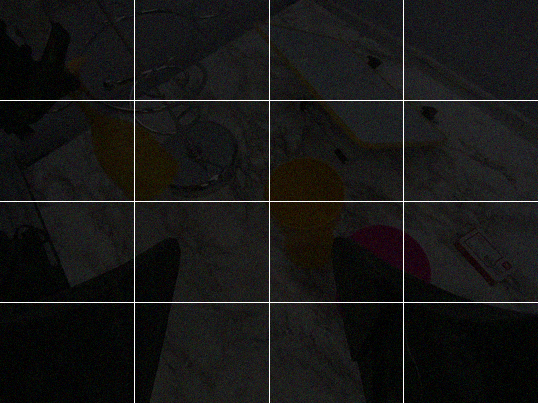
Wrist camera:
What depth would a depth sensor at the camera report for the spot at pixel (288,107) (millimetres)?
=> 608 millimeters
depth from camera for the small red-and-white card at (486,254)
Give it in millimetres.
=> 430 millimeters
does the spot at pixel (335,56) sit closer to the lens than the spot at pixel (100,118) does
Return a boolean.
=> false
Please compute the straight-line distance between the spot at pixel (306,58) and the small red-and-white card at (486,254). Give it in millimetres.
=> 372 millimeters
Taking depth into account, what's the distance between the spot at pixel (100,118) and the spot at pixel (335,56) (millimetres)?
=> 388 millimeters
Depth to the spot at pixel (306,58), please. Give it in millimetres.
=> 495 millimeters
